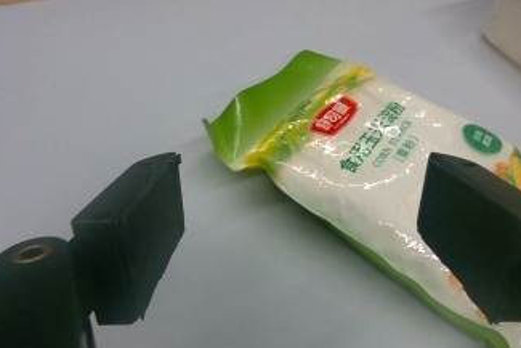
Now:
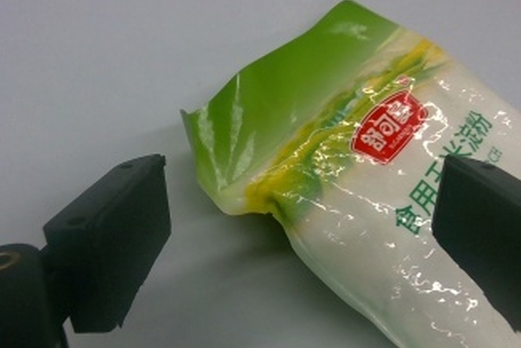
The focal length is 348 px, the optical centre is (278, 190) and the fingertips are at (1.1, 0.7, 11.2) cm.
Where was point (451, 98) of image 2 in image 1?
[376, 96]
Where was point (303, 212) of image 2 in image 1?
[282, 167]
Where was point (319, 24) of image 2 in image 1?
[287, 67]
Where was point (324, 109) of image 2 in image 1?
[291, 111]
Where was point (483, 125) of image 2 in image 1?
[398, 109]
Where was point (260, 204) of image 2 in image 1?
[255, 164]
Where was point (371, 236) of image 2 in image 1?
[325, 176]
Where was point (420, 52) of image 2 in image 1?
[355, 72]
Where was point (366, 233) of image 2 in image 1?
[322, 175]
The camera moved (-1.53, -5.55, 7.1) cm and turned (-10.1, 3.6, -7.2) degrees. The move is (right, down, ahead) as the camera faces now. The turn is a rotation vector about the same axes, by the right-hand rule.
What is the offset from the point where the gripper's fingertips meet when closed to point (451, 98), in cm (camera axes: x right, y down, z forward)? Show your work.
Match in image 1: (376, 96)
Lens distortion: small
Corrected for the turn = (376, 96) rotated by (10.1, -3.6, 7.2) degrees = (374, 41)
Disparity in x = 374 - 451 = -77 px
Pixels from centre = 374 - 278 = 96 px
Depth = (focal length · move right - pixels from centre · move ahead) / disparity = (348 · (-1.53) - 96 · 7.1) / (-77) = (-532.44 - 681.6) / (-77) = -1214.04 / (-77) = 15.8 cm
Right of the camera = (x - centre x) · depth / focal length = (451 - 278) · 15.8 / 348 = 7.9 cm
Down from the camera = (y - centre y) · depth / focal length = (98 - 190) · 15.8 / 348 = -4.2 cm
Offset = (right, down, depth) - fingertips = (7.9, -4.2, 15.8) - (1.1, 0.7, 11.2) = (6.8, -4.9, 4.6) cm
Between the fingers? no
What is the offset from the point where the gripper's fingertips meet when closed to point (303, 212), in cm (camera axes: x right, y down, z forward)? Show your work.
Match in image 1: (282, 167)
Lens distortion: small
Corrected for the turn = (282, 167) rotated by (10.1, -3.6, 7.2) degrees = (267, 103)
Disparity in y = 103 - 212 = -109 px
Pixels from centre = 103 - 190 = -87 px
Depth = (focal length · move down - pixels from centre · move ahead) / disparity = (348 · (-5.55) - (-87) · 7.1) / (-109) = (-1931.4 - (-617.7)) / (-109) = -1313.7 / (-109) = 12.1 cm
Right of the camera = (x - centre x) · depth / focal length = (303 - 278) · 12.1 / 348 = 0.9 cm
Down from the camera = (y - centre y) · depth / focal length = (212 - 190) · 12.1 / 348 = 0.8 cm
Offset = (right, down, depth) - fingertips = (0.9, 0.8, 12.1) - (1.1, 0.7, 11.2) = (-0.2, 0.1, 0.9) cm
Between the fingers? maybe
